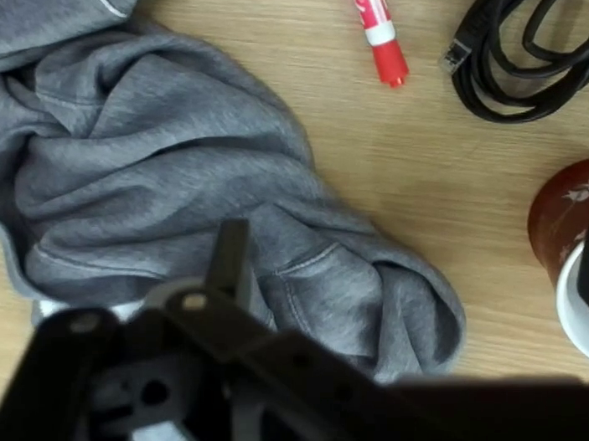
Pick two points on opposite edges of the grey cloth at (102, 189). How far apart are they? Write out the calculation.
Physical size ≈ 18.2 cm
Edge pixels: (6, 265), (249, 74)
Size in pixels = sqrt((249 - 6)^2 + (265 - 74)^2) = 309 px
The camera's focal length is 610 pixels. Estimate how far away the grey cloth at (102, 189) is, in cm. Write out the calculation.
Distance from the camera = focal length * physical size / size in pixels = 610 * 18.2 / 309 = 35.9 cm
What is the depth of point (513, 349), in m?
0.423
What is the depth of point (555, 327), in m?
0.411
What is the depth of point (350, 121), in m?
0.390
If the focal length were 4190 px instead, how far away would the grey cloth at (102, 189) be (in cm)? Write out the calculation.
Distance from the camera = focal length * physical size / size in pixels = 4190 * 18.2 / 309 = 246.8 cm
